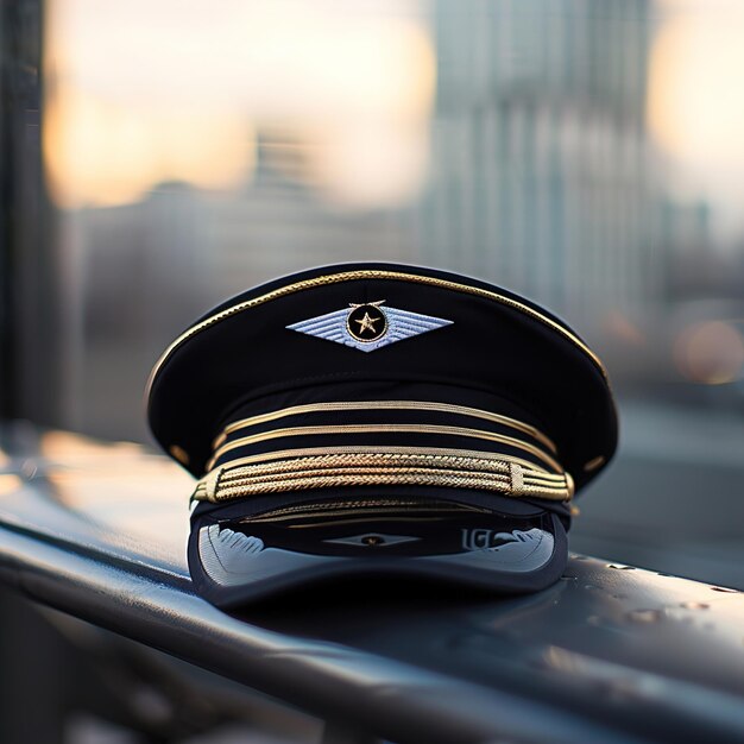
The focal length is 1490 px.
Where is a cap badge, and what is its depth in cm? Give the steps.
Pixel: (369, 326)
Opposite edges: (287, 327), (452, 322)
Size in the image = sqrt((452 - 287)^2 + (327 - 322)^2) = 165 px
Actual size ≈ 9.1 cm
Depth = focal length * actual size / size in the image = 1490 * 9.1 / 165 = 82.2 cm
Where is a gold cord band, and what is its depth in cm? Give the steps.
Pixel: (382, 474)
Opposite edges: (200, 481), (567, 474)
Size in the image = sqrt((567 - 200)^2 + (481 - 474)^2) = 367 px
Actual size ≈ 19.7 cm
Depth = focal length * actual size / size in the image = 1490 * 19.7 / 367 = 80.0 cm
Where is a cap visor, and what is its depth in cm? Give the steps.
Pixel: (373, 543)
Opposite edges: (188, 550), (566, 540)
Size in the image = sqrt((566 - 188)^2 + (550 - 540)^2) = 378 px
Actual size ≈ 19.3 cm
Depth = focal length * actual size / size in the image = 1490 * 19.3 / 378 = 76.1 cm
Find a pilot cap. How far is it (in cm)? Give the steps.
Pixel: (379, 434)
Opposite edges: (155, 434), (615, 430)
Size in the image = sqrt((615 - 155)^2 + (434 - 430)^2) = 460 px
Actual size ≈ 25.3 cm
Depth = focal length * actual size / size in the image = 1490 * 25.3 / 460 = 82.0 cm
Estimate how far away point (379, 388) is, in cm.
82.3
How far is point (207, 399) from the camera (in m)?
0.92
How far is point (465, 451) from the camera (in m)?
0.80
